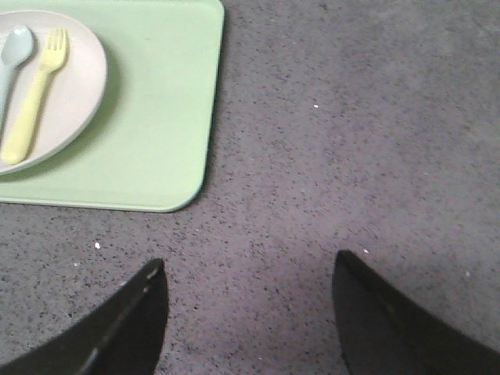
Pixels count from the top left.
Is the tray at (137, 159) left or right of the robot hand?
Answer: The tray at (137, 159)? left.
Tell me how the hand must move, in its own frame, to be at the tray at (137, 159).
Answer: Measured from the fingertips in the end effector's frame, the tray at (137, 159) lies 10.5 cm to the left, 3.6 cm down and 23.6 cm forward.
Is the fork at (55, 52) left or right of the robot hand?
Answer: The fork at (55, 52)? left.
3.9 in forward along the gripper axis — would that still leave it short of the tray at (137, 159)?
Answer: yes
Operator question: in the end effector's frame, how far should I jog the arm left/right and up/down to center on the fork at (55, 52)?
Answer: It's 20.6 cm to the left and 5.2 cm up.
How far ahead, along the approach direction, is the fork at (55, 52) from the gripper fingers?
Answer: About 32.4 cm, forward only.
